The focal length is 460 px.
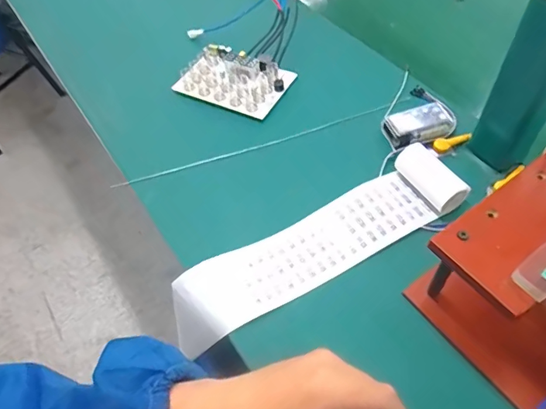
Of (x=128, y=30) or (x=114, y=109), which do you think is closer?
(x=128, y=30)

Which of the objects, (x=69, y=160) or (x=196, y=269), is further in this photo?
(x=69, y=160)

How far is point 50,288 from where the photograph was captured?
1259 mm

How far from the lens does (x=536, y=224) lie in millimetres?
319

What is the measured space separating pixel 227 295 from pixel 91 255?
100.3 cm

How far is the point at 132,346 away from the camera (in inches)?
13.19

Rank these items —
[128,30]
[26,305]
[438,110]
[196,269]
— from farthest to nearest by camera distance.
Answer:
[26,305]
[128,30]
[438,110]
[196,269]

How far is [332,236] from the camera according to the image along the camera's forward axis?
429 mm

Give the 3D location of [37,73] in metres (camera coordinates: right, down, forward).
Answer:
(-0.849, -0.473, 1.648)

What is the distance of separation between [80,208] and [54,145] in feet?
1.064

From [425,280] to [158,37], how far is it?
1026 mm

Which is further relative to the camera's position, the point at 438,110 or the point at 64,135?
the point at 64,135

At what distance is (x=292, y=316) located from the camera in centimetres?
40.0

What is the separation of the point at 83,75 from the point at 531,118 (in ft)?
3.551

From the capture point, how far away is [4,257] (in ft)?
4.287

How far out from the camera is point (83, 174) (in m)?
1.500

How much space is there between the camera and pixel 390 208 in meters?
0.439

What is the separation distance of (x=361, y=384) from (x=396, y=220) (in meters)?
0.180

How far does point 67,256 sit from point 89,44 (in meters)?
0.583

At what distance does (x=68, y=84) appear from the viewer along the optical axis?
1.184 metres

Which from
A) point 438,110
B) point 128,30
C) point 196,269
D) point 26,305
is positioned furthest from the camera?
point 26,305

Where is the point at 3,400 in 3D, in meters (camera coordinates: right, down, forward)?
(-0.200, 0.146, 0.340)

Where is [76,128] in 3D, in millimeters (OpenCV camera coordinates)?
(-675, -262, 1575)
